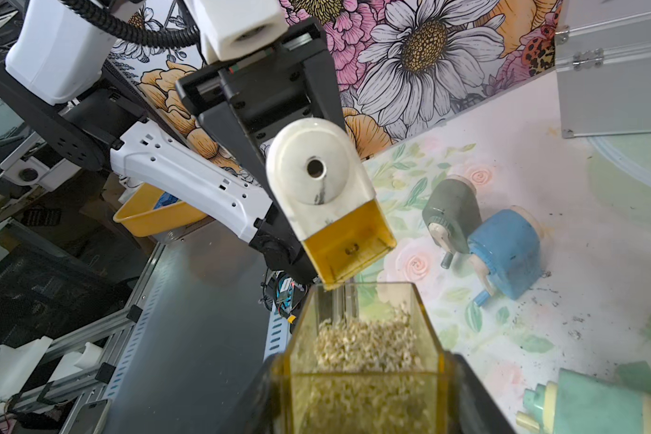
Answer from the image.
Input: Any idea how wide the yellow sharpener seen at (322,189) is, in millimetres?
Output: 46 millimetres.
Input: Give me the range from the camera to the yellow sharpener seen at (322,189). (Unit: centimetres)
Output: 16.0 centimetres.
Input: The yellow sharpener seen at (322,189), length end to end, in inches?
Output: 3.3 inches.
